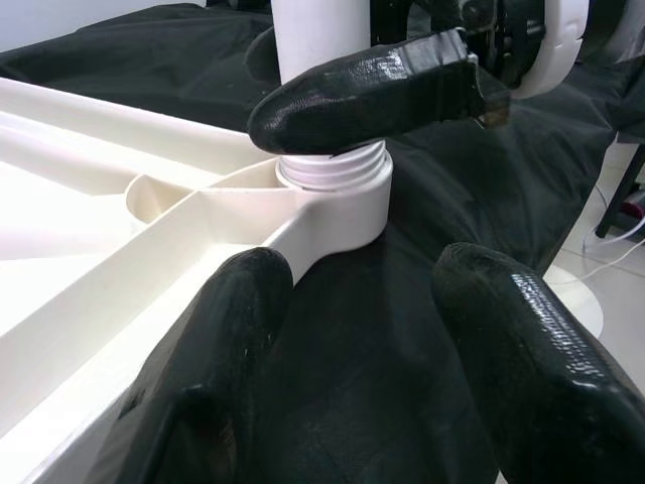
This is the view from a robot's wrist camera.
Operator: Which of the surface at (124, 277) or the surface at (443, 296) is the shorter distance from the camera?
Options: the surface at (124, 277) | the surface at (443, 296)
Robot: the surface at (443, 296)
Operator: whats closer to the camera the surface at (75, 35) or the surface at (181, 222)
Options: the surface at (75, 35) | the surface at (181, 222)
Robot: the surface at (181, 222)
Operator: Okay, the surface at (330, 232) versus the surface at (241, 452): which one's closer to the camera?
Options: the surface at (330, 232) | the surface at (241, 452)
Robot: the surface at (241, 452)
